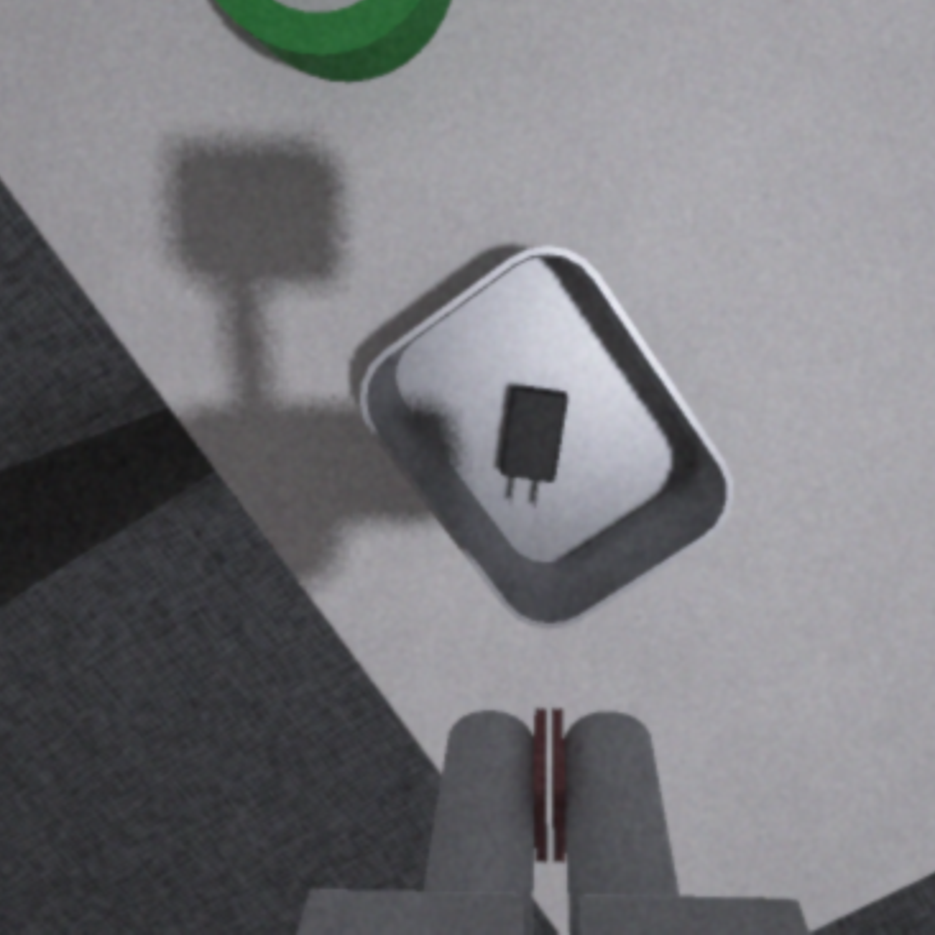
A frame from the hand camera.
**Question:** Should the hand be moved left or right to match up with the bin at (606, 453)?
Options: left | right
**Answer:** right

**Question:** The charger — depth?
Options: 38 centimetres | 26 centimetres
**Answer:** 38 centimetres

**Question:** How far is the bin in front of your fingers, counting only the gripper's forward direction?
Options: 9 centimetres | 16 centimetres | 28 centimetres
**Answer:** 28 centimetres

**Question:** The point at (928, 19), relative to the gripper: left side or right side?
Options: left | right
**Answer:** right

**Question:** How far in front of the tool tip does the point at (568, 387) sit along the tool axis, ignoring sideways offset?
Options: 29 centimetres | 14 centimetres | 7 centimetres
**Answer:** 29 centimetres

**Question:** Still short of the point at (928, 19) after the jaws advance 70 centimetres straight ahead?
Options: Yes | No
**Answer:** No

